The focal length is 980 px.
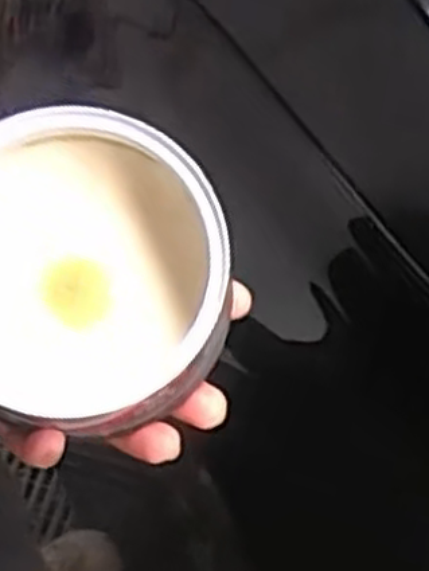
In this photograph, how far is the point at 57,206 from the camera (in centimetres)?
39.3

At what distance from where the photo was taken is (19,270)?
38.1 centimetres

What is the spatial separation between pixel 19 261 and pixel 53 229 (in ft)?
0.062

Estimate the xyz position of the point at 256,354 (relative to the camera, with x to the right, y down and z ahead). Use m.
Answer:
(0.028, 0.047, 0.662)

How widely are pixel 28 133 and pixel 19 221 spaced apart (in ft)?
0.112

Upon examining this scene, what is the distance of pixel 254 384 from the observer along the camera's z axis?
66.2 centimetres

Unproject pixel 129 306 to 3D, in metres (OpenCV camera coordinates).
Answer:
(-0.033, 0.009, 0.385)

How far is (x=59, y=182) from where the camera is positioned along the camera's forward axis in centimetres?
39.6

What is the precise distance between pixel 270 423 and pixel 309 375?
4.8cm

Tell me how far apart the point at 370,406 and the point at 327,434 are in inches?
1.59

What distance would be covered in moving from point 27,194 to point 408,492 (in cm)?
34.1

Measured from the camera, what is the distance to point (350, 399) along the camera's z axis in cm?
62.7

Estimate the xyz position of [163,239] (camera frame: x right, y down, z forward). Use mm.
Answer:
(-20, -17, 396)

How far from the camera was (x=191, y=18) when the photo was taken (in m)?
0.642

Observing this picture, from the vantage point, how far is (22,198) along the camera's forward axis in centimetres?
38.8

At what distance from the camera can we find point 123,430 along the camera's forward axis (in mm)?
375

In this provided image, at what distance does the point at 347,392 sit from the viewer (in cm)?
62.6

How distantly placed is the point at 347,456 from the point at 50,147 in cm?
33.0
